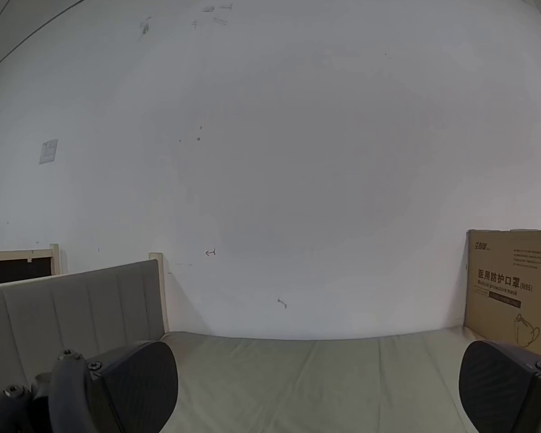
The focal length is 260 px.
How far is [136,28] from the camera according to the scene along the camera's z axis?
1.362 metres

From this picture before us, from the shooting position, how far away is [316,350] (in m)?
0.951

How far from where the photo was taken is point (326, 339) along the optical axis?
1.082 meters

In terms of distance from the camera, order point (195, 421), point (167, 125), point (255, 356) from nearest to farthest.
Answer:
point (195, 421) → point (255, 356) → point (167, 125)

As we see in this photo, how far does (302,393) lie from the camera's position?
2.140 ft

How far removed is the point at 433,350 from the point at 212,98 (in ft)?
5.087

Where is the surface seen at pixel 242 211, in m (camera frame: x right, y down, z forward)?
(-0.128, -0.020, 1.170)

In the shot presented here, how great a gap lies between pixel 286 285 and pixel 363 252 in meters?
0.379

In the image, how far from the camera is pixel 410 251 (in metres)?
1.051

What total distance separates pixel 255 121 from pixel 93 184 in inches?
40.28

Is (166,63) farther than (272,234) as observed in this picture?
Yes

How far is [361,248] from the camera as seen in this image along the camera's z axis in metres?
1.086

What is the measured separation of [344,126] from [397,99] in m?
0.330

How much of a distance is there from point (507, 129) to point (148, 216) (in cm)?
204.4

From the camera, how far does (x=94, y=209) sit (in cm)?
129.7

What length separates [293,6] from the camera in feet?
3.956

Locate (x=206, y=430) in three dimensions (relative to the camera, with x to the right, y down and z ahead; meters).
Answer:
(-0.187, 0.522, 0.484)

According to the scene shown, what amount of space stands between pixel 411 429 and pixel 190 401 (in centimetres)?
60.0

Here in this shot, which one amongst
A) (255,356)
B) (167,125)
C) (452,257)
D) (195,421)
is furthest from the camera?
(167,125)

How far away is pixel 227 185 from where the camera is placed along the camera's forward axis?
118.7cm

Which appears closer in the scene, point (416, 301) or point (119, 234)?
point (416, 301)

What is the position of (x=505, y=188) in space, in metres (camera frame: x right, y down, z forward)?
(1.249, -0.158, 0.975)
